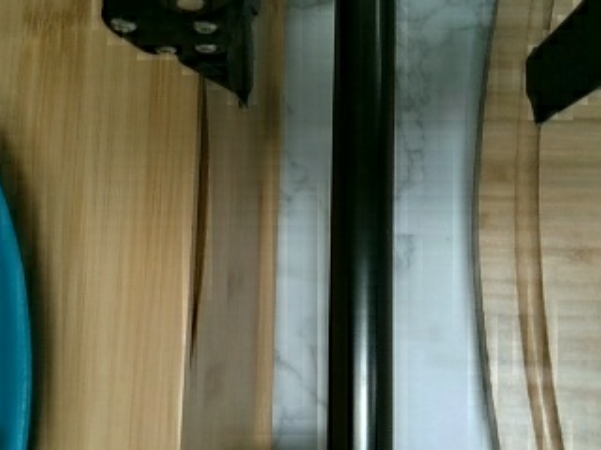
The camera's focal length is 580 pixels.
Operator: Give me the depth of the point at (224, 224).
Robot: 0.208 meters
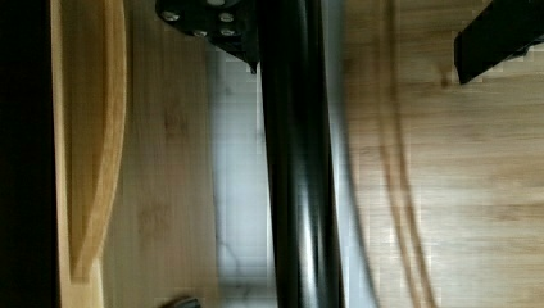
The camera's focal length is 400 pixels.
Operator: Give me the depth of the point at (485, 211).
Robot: 0.183 meters
